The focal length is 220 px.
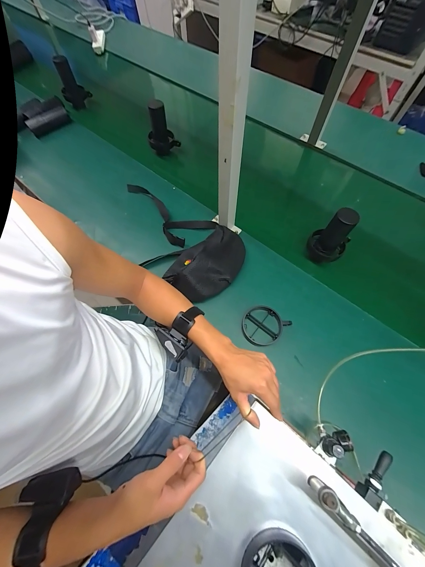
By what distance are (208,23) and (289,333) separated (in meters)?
2.275

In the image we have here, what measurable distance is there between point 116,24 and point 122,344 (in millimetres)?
2176

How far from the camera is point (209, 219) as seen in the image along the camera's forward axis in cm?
71.2

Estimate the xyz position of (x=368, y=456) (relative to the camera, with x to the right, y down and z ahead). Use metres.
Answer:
(0.322, 0.358, 0.456)

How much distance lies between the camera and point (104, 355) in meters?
0.359

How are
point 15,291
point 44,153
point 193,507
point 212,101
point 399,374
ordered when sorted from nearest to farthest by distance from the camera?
1. point 15,291
2. point 193,507
3. point 399,374
4. point 44,153
5. point 212,101

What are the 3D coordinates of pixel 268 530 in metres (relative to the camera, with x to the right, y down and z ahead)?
(0.079, 0.345, 0.308)

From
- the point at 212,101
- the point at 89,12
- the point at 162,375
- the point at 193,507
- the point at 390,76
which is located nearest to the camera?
the point at 193,507

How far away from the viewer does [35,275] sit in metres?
0.217

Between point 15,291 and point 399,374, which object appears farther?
point 399,374

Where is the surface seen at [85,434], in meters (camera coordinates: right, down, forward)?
(-0.192, 0.227, 0.331)

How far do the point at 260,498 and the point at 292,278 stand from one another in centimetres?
47.7

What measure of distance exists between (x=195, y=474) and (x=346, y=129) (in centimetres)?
121.5

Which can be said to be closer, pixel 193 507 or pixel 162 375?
pixel 193 507

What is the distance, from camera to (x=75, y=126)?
3.101 feet

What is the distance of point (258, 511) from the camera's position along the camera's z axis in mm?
321

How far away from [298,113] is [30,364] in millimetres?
1483

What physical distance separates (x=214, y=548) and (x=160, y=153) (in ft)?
3.418

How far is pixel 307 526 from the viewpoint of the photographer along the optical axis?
31.3cm

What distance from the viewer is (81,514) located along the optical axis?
11.01 inches

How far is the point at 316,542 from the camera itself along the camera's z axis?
306 millimetres

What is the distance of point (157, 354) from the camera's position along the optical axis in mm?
490

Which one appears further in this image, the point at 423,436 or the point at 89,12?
the point at 89,12
